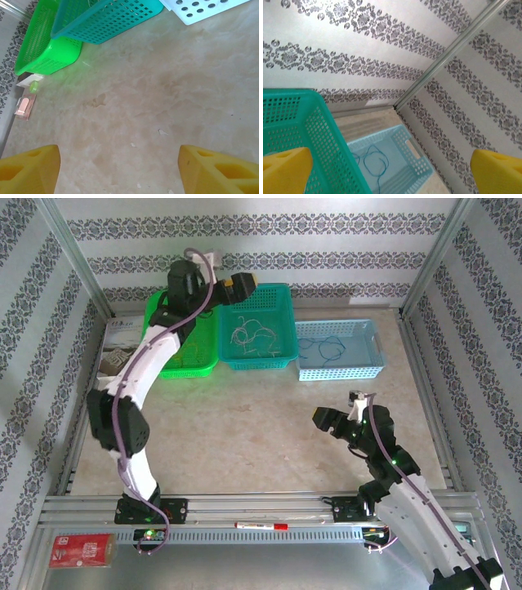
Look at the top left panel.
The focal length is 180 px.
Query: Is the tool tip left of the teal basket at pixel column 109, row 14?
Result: no
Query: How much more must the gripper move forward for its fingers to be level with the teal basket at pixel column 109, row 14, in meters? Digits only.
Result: 0.28
